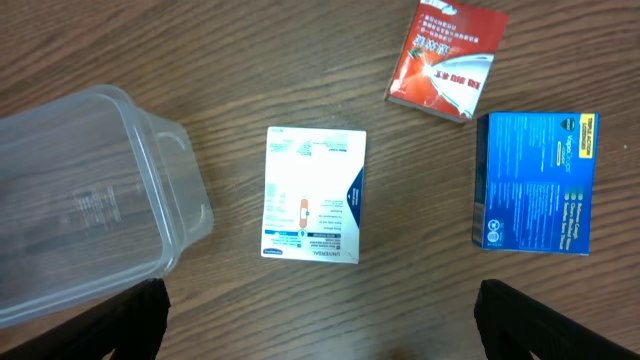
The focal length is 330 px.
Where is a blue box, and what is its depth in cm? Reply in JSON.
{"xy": [536, 150], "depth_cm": 25.6}
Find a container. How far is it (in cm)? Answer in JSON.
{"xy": [105, 208], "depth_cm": 31.9}
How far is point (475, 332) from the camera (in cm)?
29.2
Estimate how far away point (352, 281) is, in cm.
30.1
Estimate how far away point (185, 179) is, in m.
0.271
